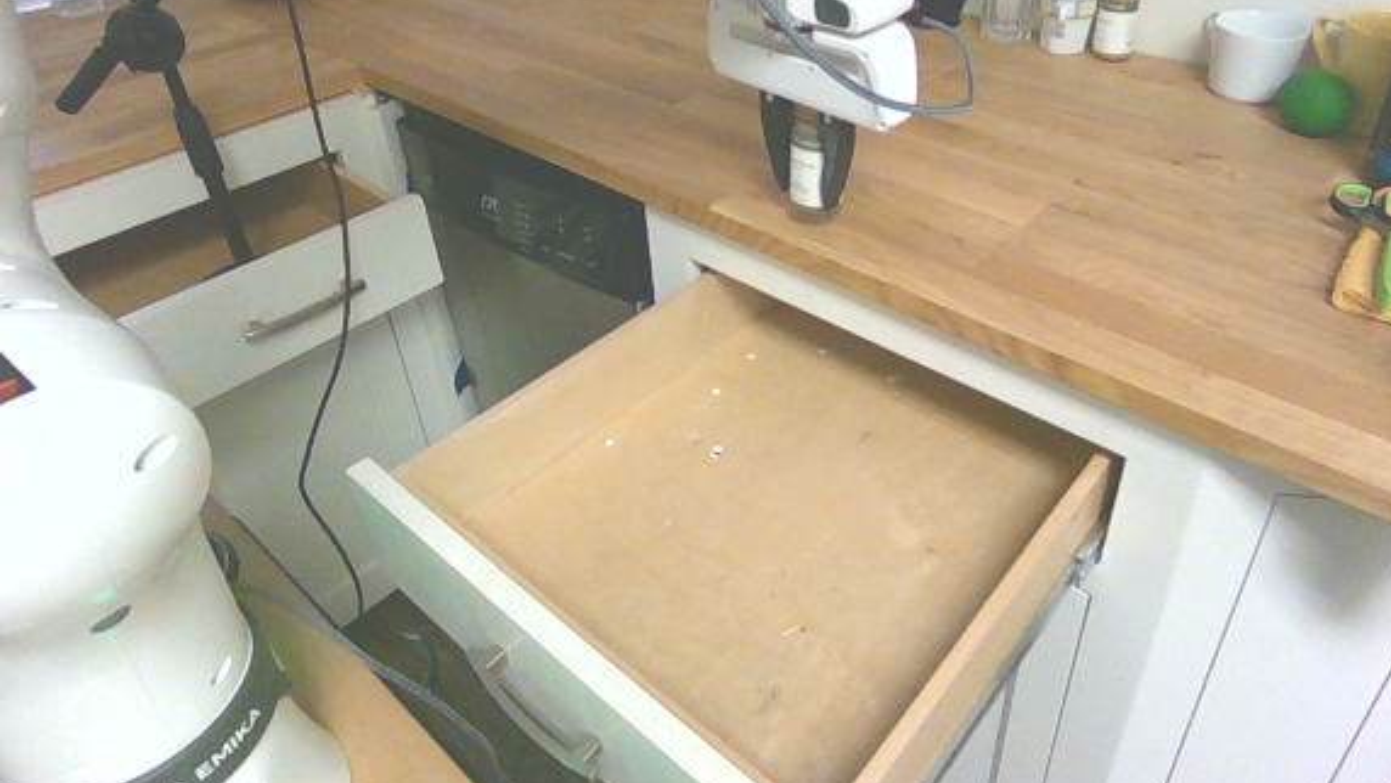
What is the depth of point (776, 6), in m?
0.71
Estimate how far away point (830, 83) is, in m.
0.74
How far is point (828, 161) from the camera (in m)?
0.79
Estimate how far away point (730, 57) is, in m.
0.81
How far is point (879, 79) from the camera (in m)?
0.69
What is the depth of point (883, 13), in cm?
67.9
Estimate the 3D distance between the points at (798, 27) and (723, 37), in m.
0.10
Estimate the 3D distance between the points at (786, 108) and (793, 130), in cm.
2.4
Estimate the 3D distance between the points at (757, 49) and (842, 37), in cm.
10.7
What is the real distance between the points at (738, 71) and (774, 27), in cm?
8.3
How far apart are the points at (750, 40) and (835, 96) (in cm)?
9.5
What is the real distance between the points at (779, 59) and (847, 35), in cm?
9.0
